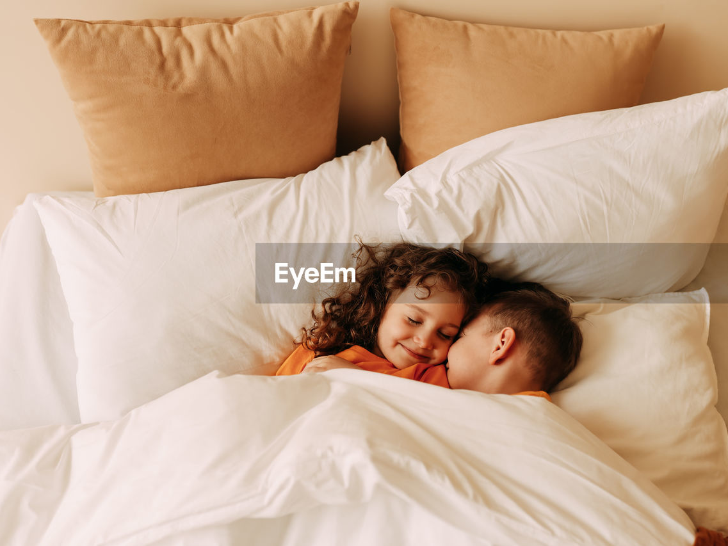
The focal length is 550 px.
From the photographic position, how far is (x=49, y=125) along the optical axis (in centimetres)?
132

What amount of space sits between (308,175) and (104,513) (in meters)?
0.71

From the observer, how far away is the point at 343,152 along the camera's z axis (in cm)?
146

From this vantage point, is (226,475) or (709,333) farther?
(709,333)

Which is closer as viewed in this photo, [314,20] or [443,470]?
[443,470]

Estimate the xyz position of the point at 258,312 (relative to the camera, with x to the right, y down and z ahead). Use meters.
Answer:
(-0.19, 0.07, 1.03)

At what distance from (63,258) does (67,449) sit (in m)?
0.35

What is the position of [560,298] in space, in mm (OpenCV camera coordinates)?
(394, 51, 1098)

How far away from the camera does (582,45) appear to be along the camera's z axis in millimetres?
1155

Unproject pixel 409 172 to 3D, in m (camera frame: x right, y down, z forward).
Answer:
(0.09, -0.20, 1.09)

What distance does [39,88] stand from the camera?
4.10ft

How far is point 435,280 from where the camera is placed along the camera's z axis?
3.47ft

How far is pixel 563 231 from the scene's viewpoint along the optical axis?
1.05 meters

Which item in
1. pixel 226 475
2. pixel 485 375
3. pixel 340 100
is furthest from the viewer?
pixel 340 100

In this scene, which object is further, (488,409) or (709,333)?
(709,333)

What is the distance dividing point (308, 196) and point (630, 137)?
2.10ft

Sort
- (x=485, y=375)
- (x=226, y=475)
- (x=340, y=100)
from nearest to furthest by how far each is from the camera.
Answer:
1. (x=226, y=475)
2. (x=485, y=375)
3. (x=340, y=100)

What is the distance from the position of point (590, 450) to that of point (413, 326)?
1.26 feet

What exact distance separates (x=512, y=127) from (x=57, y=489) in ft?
3.41

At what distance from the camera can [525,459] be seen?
2.53ft

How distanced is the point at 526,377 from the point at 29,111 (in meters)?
1.24

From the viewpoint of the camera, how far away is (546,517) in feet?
2.38

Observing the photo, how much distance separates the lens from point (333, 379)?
897 mm
